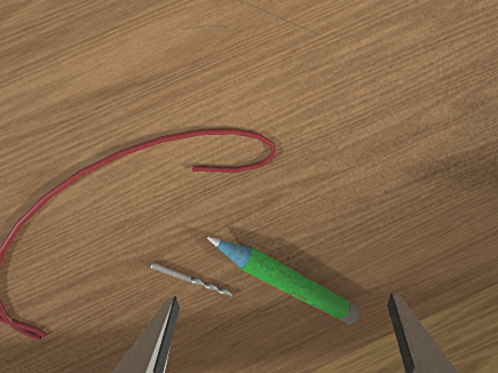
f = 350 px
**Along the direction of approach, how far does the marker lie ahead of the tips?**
6.5 cm

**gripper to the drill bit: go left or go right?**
Left

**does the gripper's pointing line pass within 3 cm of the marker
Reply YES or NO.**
NO

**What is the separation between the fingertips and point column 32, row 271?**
15.3 cm

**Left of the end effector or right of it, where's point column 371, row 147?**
Right

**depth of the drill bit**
22.0 cm

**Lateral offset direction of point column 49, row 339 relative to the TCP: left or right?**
Left

